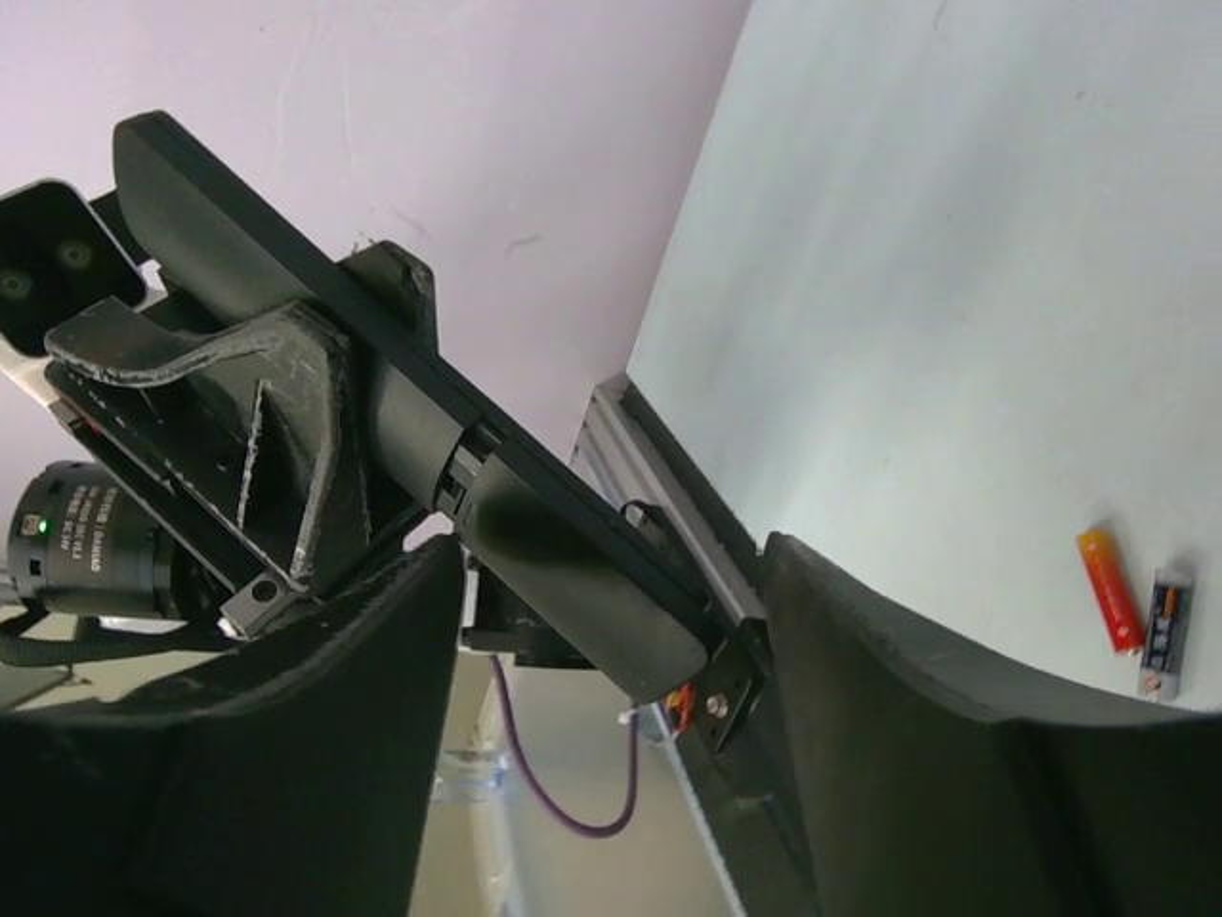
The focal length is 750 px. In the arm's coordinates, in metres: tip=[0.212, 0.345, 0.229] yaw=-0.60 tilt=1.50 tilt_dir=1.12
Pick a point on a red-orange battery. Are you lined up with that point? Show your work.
Red-orange battery: at (1096, 545)
Spot straight below the gripper: (613, 547)
Offset right in the picture ≈ -0.025 m, after correcting for the viewing angle (in raw pixels, the point is right of the landing spot)
Offset up in the picture ≈ 0.044 m
Picture right, in the arm's axes = (cos(yaw), sin(yaw)) = (cos(-0.60), sin(-0.60)) = (0.825, -0.565)
Picture up, in the arm's axes = (-sin(yaw), cos(yaw)) = (0.565, 0.825)
Move = offset right * picture right + offset up * picture up = -0.025 * (0.825, -0.565) + 0.044 * (0.565, 0.825) = (0.004, 0.050) m
Target = tip + move = (0.212, 0.345) + (0.004, 0.050) = (0.216, 0.395) m
Length of the move = sqrt(0.004^2 + 0.050^2) = 0.050 m
Lined up (within 0.02 m)? 0.050 >= 0.02, so no
